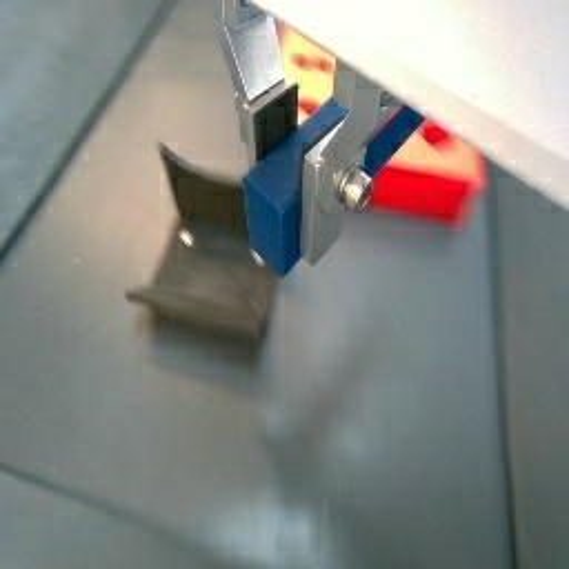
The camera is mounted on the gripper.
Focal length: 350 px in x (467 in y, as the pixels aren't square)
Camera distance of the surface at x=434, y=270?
Around 34.6 cm
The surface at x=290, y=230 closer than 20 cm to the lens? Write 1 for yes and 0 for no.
1
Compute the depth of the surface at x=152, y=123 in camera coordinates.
Around 45.1 cm
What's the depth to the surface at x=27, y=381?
Around 30.7 cm
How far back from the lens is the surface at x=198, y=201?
Around 35.0 cm
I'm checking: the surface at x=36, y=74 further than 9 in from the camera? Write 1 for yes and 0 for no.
1
